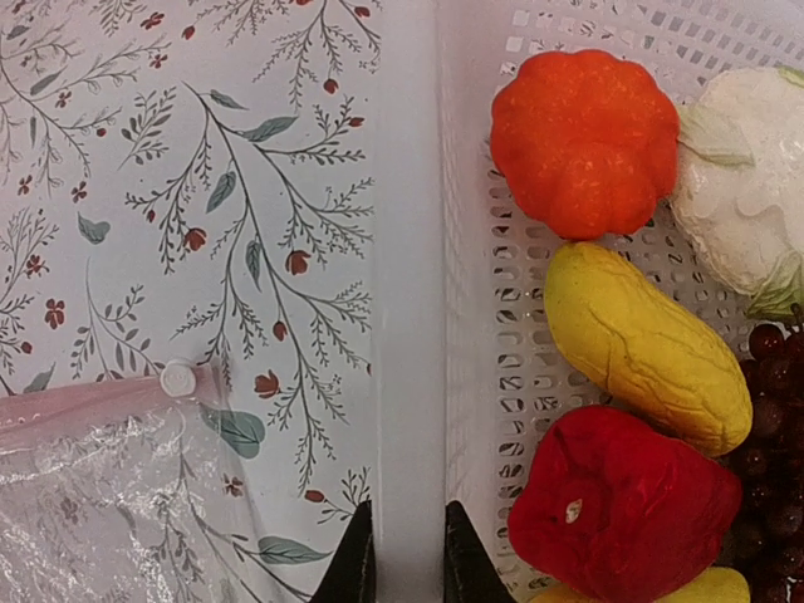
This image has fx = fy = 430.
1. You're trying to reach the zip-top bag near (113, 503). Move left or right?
Pretty sure it's left.
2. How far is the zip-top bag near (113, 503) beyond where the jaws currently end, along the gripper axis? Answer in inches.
Estimated 1.6 in.
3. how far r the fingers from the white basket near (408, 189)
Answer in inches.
That's about 2.9 in.
